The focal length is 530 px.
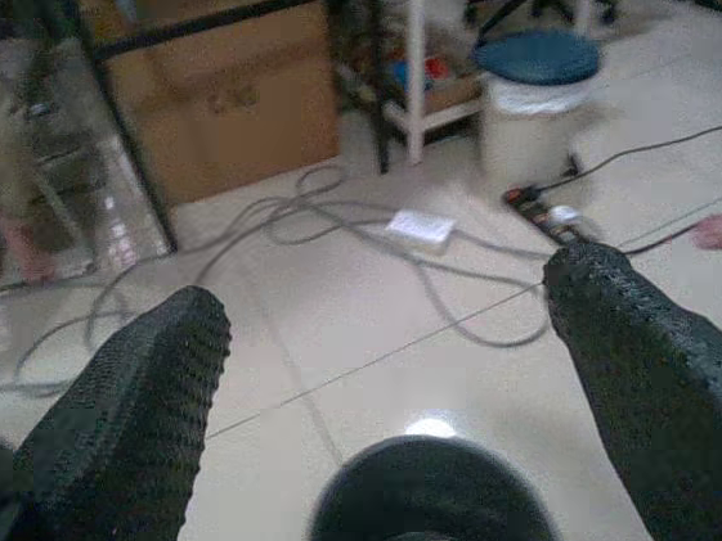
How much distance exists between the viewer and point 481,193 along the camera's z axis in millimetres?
1257

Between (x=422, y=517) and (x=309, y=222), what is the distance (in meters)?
0.709

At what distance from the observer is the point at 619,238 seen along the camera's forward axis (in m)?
1.126

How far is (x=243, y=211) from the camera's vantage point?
1268 millimetres

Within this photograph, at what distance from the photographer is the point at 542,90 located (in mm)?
1059

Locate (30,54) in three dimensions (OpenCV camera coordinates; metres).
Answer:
(-0.704, -0.461, 1.082)

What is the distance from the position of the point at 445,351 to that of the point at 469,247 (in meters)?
0.276

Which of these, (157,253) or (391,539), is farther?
(157,253)

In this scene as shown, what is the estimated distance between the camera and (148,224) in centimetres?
125.2

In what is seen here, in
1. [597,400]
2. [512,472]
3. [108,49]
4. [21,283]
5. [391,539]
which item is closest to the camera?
[597,400]

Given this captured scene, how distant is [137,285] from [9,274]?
31.1 cm

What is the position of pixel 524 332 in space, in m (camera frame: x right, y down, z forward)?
(0.302, 0.114, 0.976)

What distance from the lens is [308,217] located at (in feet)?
4.048

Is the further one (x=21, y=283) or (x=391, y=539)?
(x=21, y=283)

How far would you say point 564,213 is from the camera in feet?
3.702

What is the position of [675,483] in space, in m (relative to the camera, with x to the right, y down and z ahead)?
(0.040, 0.027, 0.067)

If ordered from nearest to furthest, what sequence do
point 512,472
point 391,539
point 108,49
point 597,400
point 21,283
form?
1. point 597,400
2. point 512,472
3. point 391,539
4. point 108,49
5. point 21,283

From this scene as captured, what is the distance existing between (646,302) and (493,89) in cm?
113.7

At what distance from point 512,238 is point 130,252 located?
86.1 centimetres

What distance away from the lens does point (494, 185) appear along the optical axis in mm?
1265

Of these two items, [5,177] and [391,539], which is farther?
[5,177]

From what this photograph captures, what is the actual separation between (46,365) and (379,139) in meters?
0.873

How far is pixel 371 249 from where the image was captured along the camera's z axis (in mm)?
1149
